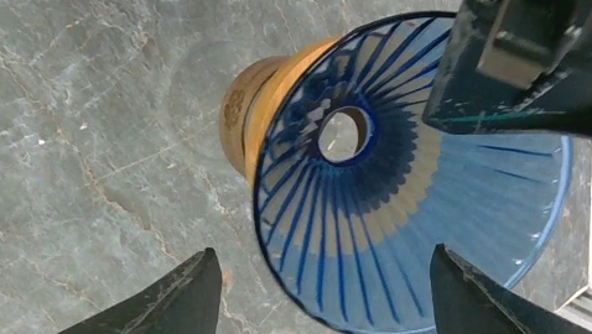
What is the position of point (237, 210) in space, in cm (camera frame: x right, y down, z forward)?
(-4.1, 3.2, 38.1)

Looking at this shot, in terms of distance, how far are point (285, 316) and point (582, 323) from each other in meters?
0.454

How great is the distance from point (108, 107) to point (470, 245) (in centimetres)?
23.4

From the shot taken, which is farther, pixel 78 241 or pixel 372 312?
pixel 78 241

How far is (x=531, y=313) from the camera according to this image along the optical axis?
9.2 centimetres

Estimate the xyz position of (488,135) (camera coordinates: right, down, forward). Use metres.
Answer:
(0.062, -0.010, 0.170)

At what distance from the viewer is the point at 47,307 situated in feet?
1.096

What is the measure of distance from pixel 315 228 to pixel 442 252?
5.0cm

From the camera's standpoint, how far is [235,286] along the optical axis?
397 mm

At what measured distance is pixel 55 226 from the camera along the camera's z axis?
326mm

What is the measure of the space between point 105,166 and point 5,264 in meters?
0.079

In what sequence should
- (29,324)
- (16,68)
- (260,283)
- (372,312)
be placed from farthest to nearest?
(260,283) > (29,324) > (16,68) > (372,312)

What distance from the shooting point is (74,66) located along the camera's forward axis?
0.312m

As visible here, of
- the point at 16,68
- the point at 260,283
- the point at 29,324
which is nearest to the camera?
the point at 16,68

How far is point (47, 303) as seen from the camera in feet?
1.095

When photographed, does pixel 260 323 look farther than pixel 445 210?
Yes

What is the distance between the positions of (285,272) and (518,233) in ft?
0.244

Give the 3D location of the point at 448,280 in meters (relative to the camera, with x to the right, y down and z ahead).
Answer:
(0.036, 0.027, 0.123)

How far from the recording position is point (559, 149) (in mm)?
157

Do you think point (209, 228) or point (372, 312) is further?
point (209, 228)

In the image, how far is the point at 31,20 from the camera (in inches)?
11.69

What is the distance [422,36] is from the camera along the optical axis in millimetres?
146

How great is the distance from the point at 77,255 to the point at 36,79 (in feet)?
0.352
